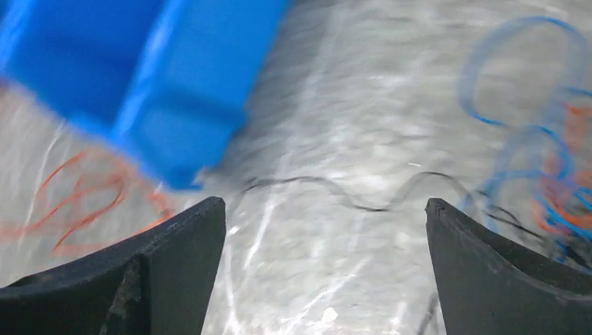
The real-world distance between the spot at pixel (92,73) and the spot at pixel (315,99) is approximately 202 mm.
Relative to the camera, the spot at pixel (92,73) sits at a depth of 371 mm.
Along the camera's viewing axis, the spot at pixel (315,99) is 321 mm out.
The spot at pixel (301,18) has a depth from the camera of 332 mm.
